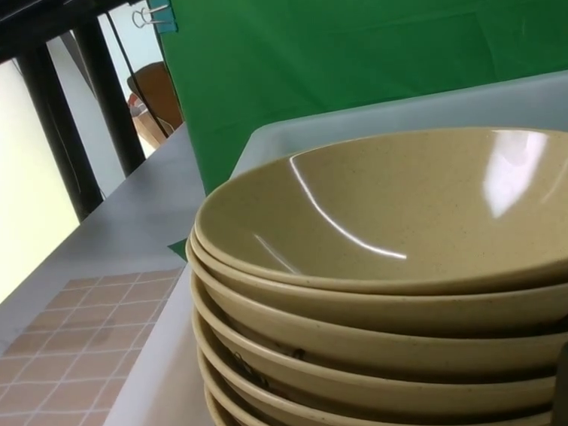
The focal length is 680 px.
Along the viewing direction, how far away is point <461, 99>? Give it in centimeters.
Approximately 63.8 centimeters.
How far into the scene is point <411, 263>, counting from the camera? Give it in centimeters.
Approximately 38.7 centimeters.
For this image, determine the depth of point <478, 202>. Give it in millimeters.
Approximately 390 millimeters.
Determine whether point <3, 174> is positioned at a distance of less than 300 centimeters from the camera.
Yes.
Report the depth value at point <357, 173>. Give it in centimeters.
Approximately 41.4 centimeters.
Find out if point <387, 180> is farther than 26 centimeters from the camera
Yes.
